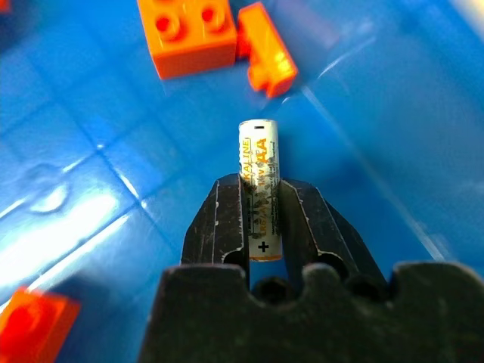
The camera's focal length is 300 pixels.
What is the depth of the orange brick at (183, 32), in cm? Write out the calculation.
Actual size ≈ 3.2 cm
Edges: (147, 40), (233, 23)
Size in the image = √((233 - 147)² + (40 - 23)²) = 88 px
Distance from the camera = focal length × actual size / size in the image = 300 × 3.2 / 88 = 10.9 cm
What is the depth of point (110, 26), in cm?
12.6
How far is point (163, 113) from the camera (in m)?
0.122
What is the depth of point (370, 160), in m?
0.125
